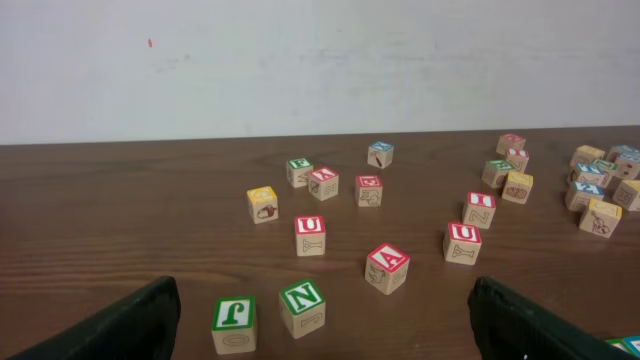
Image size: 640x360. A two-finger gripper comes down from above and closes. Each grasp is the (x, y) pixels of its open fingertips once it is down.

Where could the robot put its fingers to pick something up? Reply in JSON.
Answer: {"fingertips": [[472, 173], [537, 195]]}

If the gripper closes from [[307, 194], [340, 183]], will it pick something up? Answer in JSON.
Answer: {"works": true}

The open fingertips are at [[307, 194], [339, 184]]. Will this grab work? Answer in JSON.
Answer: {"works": true}

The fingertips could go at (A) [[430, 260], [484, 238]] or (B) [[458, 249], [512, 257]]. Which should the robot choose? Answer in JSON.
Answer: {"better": "A", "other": "finger_hits_object"}

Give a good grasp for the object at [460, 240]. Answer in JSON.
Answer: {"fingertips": [[432, 245], [485, 253]]}

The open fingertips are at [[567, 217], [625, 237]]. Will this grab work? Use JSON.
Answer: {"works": true}

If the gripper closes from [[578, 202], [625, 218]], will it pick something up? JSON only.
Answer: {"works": false, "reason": "misses"}

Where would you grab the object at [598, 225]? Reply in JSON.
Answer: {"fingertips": [[561, 212], [634, 233]]}

